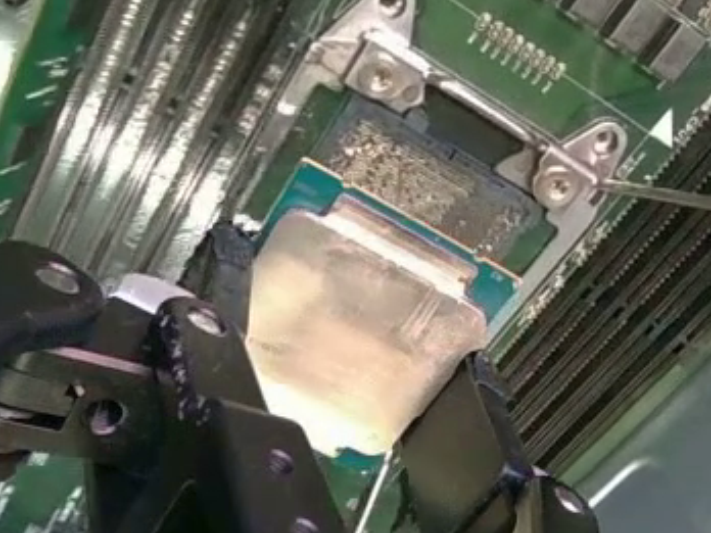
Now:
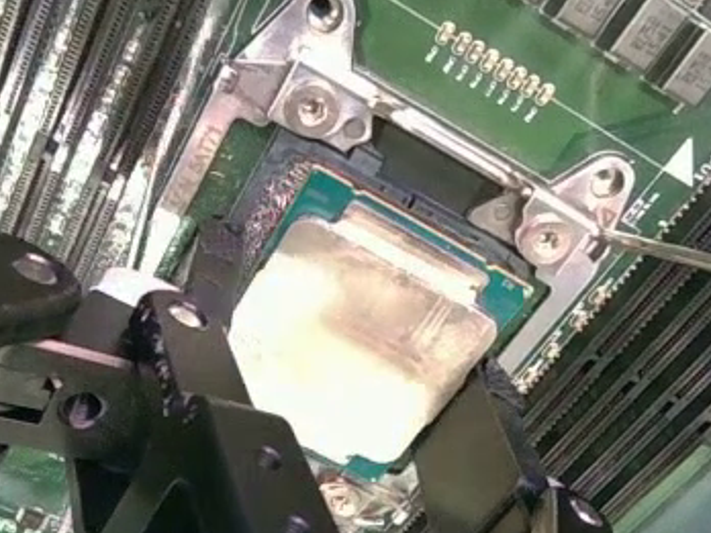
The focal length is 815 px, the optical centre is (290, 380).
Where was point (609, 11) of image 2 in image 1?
[610, 7]
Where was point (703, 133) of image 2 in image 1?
[680, 105]
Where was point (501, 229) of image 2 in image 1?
[521, 179]
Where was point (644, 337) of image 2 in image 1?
[632, 272]
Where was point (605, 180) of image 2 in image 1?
[603, 141]
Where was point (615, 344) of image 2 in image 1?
[608, 276]
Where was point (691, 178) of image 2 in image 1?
[671, 141]
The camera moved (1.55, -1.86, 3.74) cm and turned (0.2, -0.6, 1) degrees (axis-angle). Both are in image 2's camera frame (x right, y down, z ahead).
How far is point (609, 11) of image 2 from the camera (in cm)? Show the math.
Match in image 1: (610, 7)
Lens distortion: small
With the camera's turn undone = (610, 7) rotated by (-0.2, 0.6, -1) degrees = (613, 3)
Parallax in y = 3 - 11 = -8 px, too small to triangulate
Estimated depth: about 11.9 cm
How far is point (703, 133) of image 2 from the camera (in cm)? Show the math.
Match in image 1: (680, 105)
Lens distortion: small
With the camera's turn undone = (680, 105) rotated by (-0.2, 0.6, -1) degrees = (685, 100)
Parallax in y = 100 - 133 = -33 px
Pixels from centre = 100 - 380 = -280 px
Depth = (focal length * move down - pixels from centre * move ahead) / parallax = (815 * (-1.86) - (-280) * 3.74) / (-33) = (-1515.9 - (-1047.2)) / (-33) = -468.7 / (-33) = 14.2 cm
